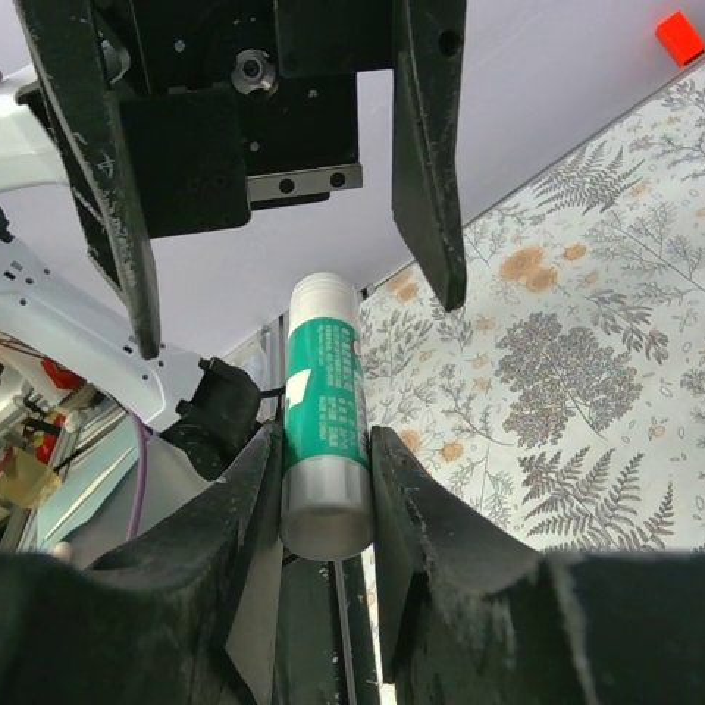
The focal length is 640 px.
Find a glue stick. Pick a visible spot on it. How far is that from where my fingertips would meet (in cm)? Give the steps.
Where the fingertips would meet: pixel (328, 438), depth ≈ 14.9 cm
Glue stick: pixel (328, 505), depth ≈ 12.1 cm
Forward = object depth - fingertip depth = 12.1 - 14.9 = -2.8 cm
Right of the fingertips ≈ 0.0 cm
Down from the fingertips ≈ 1.0 cm
Straight-line distance = sqrt(forward^2 + right^2 + down^2) = sqrt((-2.8)^2 + 0.0^2 + 1.0^2) = 3.0 cm
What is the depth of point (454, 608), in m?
0.049
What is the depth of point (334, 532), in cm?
12.5
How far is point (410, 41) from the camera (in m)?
0.190
